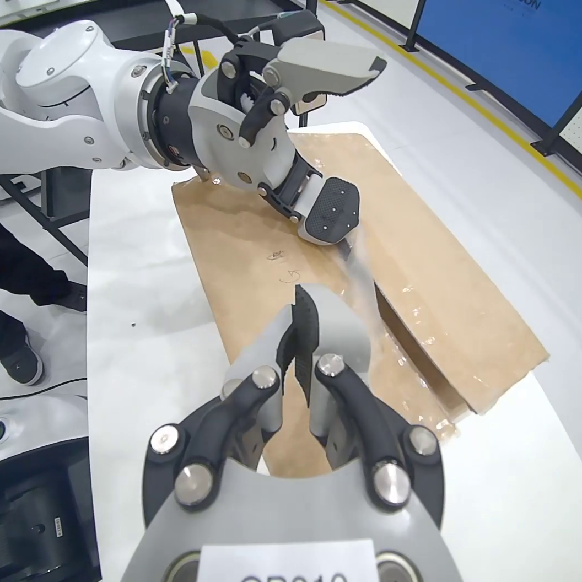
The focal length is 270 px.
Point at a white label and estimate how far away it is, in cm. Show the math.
Location: (291, 562)
Opposite edges: (199, 560), (375, 560)
Size in pixels = 375 − 199 = 176 px
Actual size ≈ 3.4 cm
Distance = focal length × actual size / size in pixels = 270 × 3.4 / 176 = 5.2 cm
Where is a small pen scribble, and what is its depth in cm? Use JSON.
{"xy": [280, 255], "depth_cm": 23.1}
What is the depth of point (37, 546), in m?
0.451
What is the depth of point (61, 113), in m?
0.180
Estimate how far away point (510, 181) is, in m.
1.487
